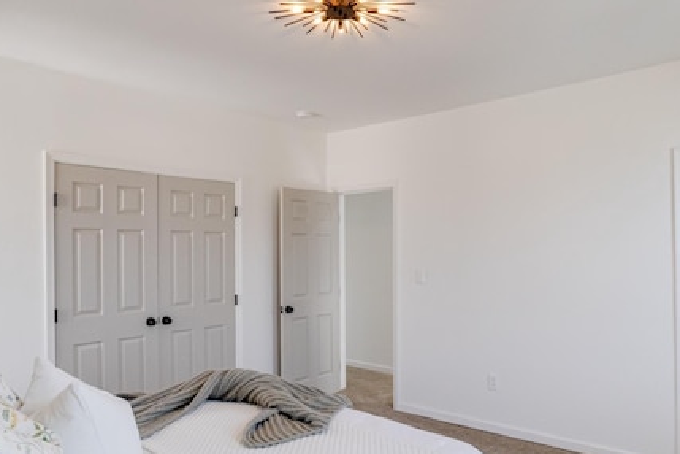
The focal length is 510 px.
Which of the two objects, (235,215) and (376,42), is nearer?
(376,42)

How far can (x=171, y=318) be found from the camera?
12.4 ft

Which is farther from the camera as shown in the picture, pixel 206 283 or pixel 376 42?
pixel 206 283

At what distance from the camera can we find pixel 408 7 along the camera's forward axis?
247 centimetres

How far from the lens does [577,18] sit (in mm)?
2559

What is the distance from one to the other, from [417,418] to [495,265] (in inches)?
57.0

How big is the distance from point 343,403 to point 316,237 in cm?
267

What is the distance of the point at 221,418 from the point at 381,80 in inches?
94.4

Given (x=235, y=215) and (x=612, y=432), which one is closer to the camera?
(x=612, y=432)

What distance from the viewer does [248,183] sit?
4.34 meters

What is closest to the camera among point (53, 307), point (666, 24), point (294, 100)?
point (666, 24)

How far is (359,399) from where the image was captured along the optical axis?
4742mm

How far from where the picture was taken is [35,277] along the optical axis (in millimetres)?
3147

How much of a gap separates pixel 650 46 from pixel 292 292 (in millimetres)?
3154

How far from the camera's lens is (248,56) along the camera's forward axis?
310 centimetres

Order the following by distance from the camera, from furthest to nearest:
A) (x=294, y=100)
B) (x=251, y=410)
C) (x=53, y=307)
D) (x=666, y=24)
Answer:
1. (x=294, y=100)
2. (x=53, y=307)
3. (x=666, y=24)
4. (x=251, y=410)

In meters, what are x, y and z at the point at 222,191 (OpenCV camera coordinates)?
(-0.94, -0.28, 4.15)

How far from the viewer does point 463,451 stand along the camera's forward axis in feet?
5.61

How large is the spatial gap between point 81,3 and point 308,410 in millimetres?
2124

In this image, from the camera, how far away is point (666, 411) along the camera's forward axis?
10.0 ft

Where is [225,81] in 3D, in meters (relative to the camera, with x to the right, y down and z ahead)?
(-0.78, -0.99, 3.55)

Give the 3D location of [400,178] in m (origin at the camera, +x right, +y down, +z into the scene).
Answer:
(0.53, -0.42, 4.47)

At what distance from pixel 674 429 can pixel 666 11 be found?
241 centimetres
